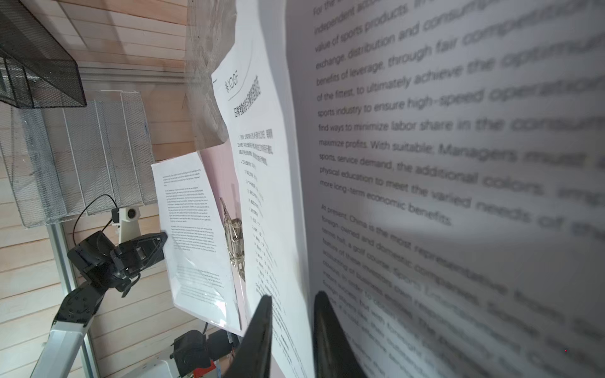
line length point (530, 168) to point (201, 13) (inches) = 15.4
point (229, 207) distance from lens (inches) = 12.2
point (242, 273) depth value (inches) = 12.4
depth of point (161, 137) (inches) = 30.5
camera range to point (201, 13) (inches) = 12.1
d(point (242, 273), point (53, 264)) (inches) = 29.9
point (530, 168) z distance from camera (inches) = 1.8
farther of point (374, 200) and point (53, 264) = point (53, 264)
